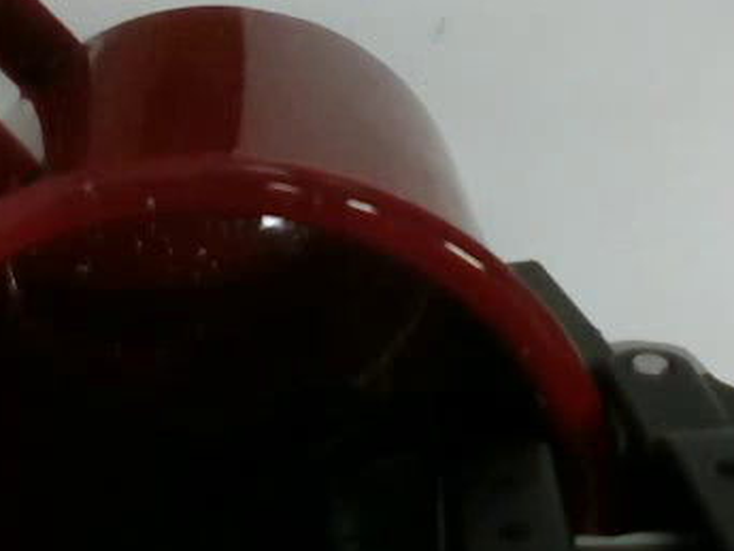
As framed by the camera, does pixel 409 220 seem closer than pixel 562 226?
Yes

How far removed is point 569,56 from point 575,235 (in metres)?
0.048

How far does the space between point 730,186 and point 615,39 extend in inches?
1.93

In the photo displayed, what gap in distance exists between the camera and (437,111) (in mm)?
352

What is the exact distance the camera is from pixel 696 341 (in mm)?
349

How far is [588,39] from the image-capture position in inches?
13.69

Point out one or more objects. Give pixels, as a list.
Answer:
- red mug (228,294)

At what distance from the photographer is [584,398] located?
0.144 metres

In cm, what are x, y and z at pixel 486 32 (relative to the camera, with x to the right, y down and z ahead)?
(3.3, -6.6, 35.0)

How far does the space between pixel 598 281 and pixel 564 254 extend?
12 millimetres

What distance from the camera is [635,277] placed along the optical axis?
350 millimetres

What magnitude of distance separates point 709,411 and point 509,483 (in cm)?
2.8

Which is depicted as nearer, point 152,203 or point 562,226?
point 152,203

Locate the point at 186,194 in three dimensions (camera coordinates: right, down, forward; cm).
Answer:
(-1.8, -0.8, 12.8)

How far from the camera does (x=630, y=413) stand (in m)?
0.141

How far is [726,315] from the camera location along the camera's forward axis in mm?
348

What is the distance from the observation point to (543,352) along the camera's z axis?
14.1 cm
